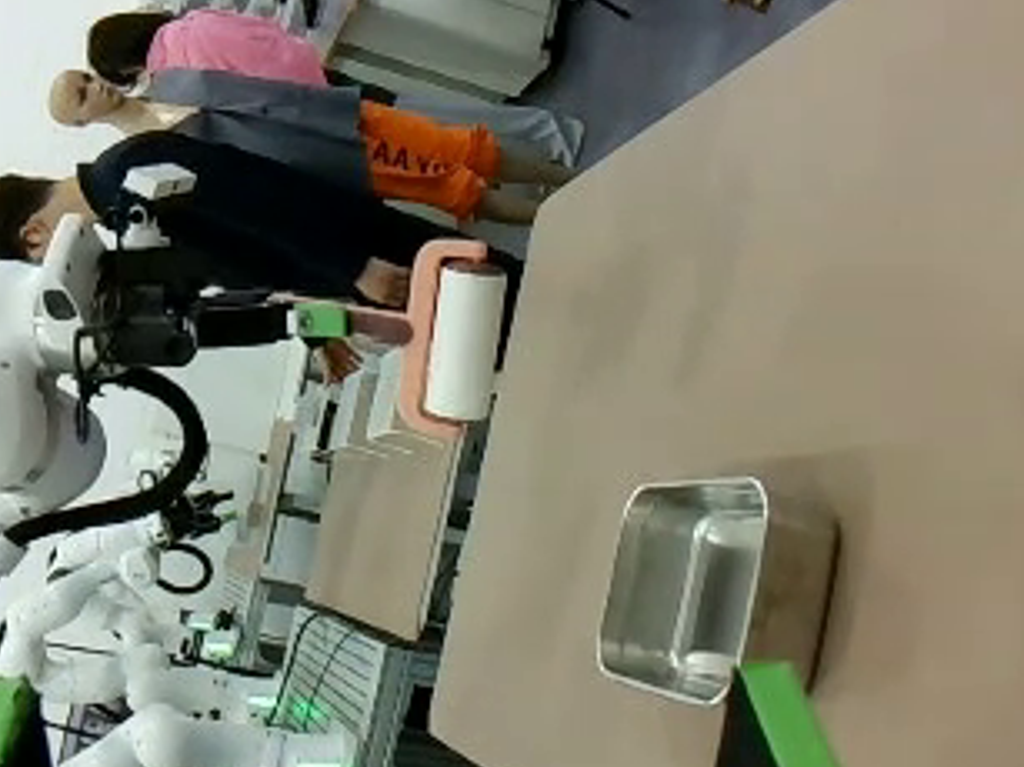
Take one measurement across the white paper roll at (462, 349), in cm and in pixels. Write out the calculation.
Physical span ≈ 10.0 cm
Edges: (453, 419), (474, 271)
Apparent span = sqrt((474 - 453)^2 + (419 - 271)^2) = 149 px
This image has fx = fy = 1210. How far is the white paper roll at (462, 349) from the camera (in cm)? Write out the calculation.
Distance from the camera = focal length * physical span / apparent span = 1210 * 10.0 / 149 = 81.2 cm
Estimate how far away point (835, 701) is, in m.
0.60
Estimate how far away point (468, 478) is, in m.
2.08
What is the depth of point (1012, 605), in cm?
49.0
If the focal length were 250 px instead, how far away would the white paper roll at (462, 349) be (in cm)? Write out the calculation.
Distance from the camera = focal length * physical span / apparent span = 250 * 10.0 / 149 = 16.8 cm
